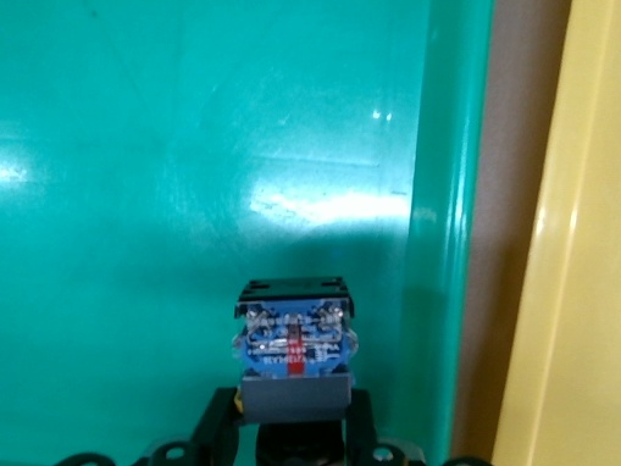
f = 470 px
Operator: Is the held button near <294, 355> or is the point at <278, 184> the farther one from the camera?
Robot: The point at <278, 184>
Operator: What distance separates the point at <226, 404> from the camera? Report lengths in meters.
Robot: 0.15 m
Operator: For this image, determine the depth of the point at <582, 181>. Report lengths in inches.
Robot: 8 in
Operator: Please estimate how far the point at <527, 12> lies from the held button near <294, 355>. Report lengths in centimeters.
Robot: 17 cm
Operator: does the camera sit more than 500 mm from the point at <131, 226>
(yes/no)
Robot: No
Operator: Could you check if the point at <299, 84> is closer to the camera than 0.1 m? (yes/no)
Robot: No
